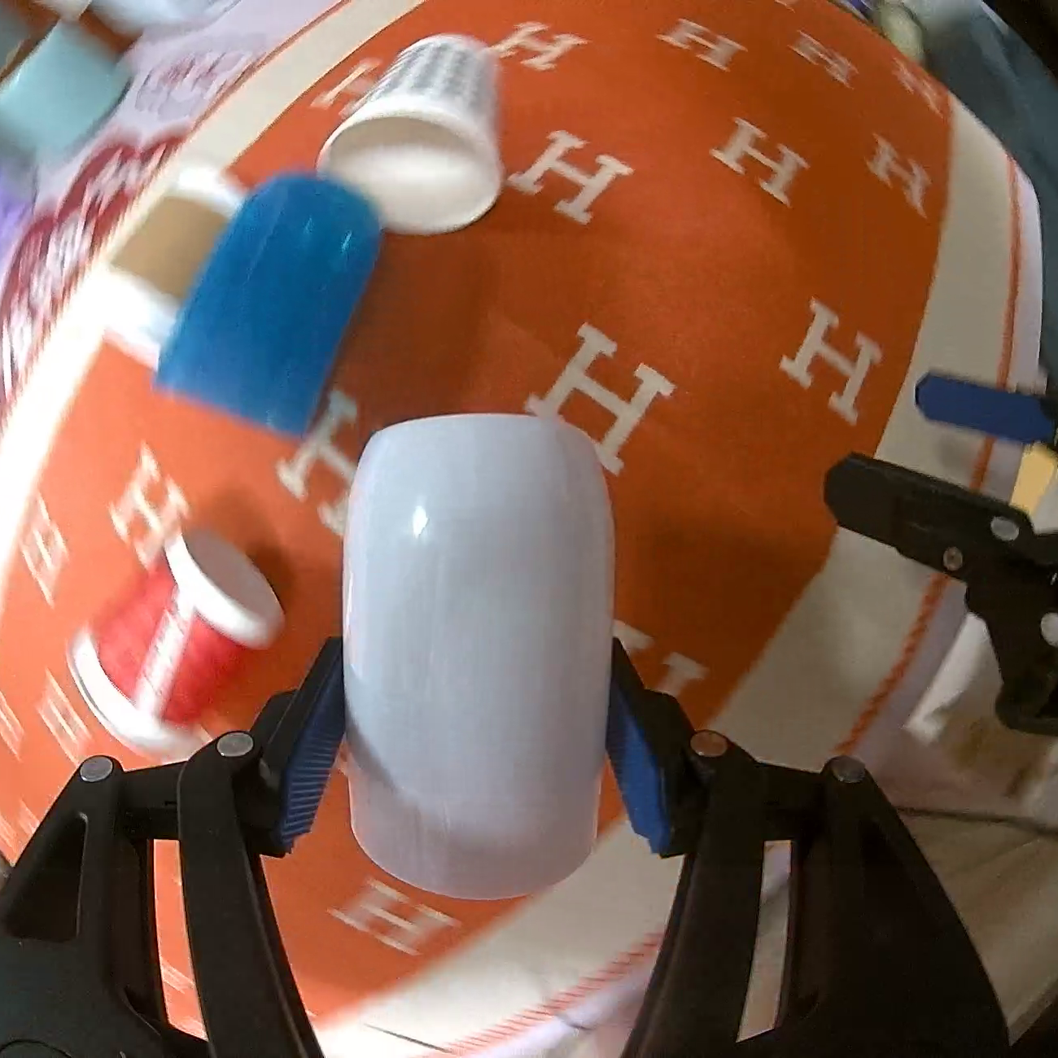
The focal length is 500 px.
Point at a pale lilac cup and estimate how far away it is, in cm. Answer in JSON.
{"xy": [475, 643], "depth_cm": 8.2}
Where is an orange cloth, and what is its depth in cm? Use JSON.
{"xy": [691, 268], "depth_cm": 18.8}
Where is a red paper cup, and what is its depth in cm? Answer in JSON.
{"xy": [177, 643], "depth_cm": 15.4}
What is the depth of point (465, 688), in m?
0.082
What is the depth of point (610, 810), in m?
0.186
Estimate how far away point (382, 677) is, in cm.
8.7
